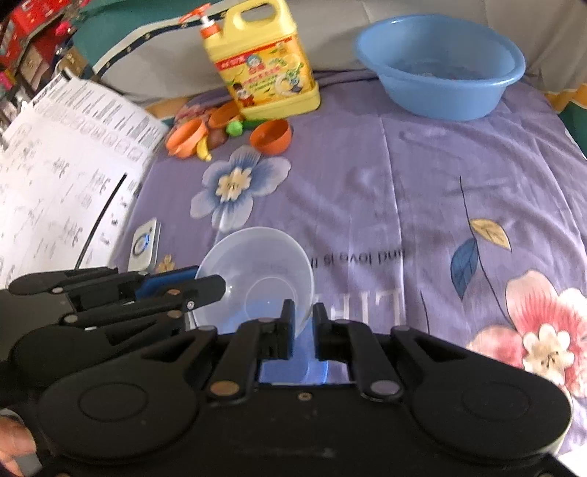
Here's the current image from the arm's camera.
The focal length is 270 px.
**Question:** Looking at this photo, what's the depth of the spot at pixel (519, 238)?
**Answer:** 221mm

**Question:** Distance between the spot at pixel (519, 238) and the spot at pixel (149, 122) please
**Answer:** 828mm

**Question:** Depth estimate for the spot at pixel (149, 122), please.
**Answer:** 612mm

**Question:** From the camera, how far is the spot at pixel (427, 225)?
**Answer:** 270mm

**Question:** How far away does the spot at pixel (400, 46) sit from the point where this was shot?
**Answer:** 388mm

